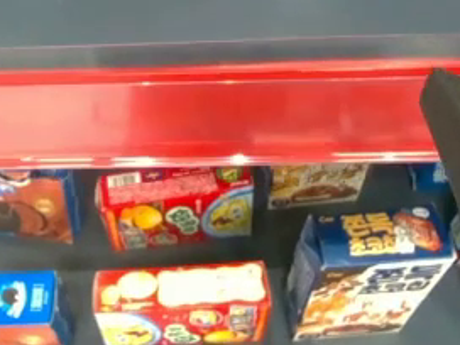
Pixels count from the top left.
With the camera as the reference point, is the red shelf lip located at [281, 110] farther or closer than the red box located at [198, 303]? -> Closer.
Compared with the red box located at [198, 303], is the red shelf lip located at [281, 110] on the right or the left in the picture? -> Right.
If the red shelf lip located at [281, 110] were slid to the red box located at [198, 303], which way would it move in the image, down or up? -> Down.
